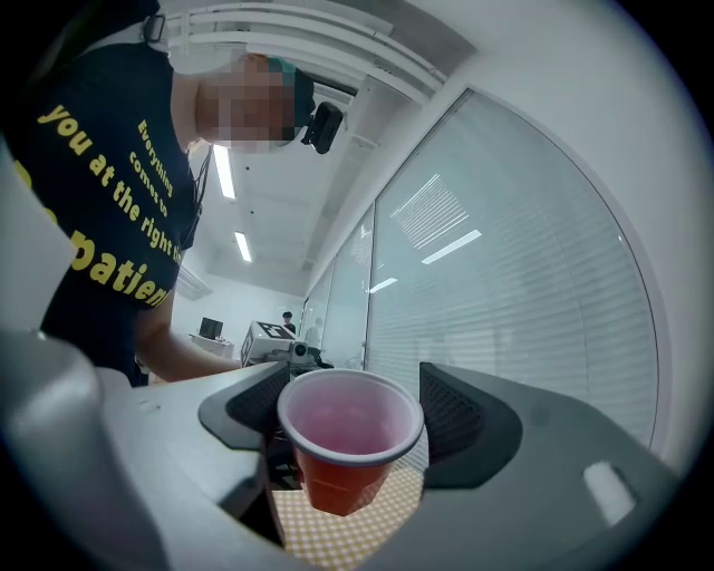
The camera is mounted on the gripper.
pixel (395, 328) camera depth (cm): 77.7
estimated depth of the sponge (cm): no sponge visible
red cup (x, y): (347, 432)
